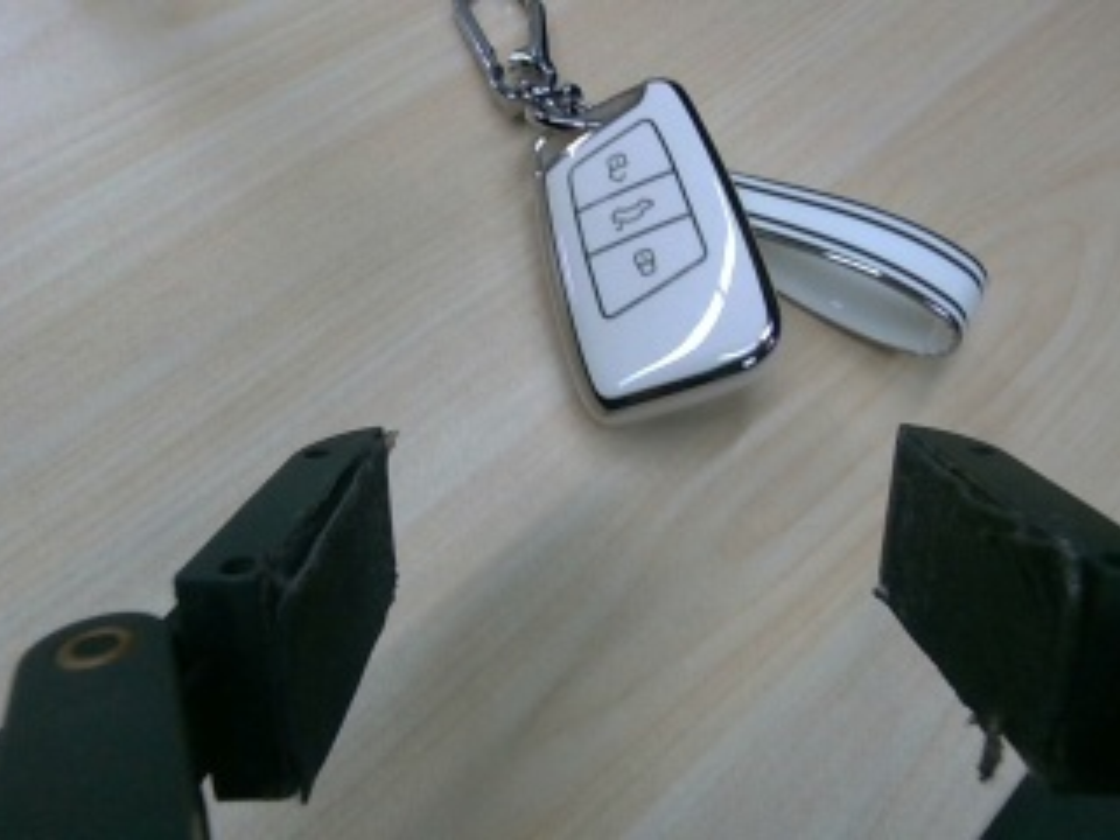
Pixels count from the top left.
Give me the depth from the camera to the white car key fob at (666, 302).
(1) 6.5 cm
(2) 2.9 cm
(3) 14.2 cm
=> (3) 14.2 cm
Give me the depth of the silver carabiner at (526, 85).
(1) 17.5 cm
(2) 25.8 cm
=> (1) 17.5 cm
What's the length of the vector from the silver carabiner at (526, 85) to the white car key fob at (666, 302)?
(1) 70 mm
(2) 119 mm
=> (1) 70 mm
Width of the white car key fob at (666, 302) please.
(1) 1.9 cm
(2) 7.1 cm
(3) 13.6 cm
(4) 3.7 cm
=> (4) 3.7 cm
